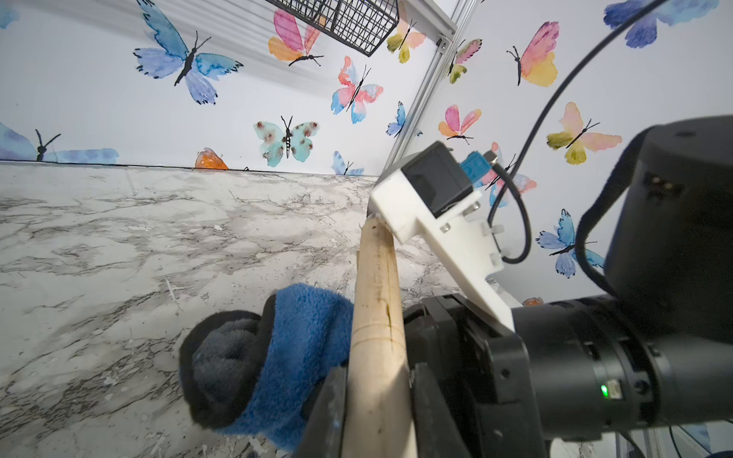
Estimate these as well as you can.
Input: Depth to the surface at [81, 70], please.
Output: 32.4 centimetres.
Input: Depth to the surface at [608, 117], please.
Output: 50.5 centimetres.
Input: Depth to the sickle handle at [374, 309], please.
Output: 10.4 centimetres.
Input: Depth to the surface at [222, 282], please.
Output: 30.9 centimetres.
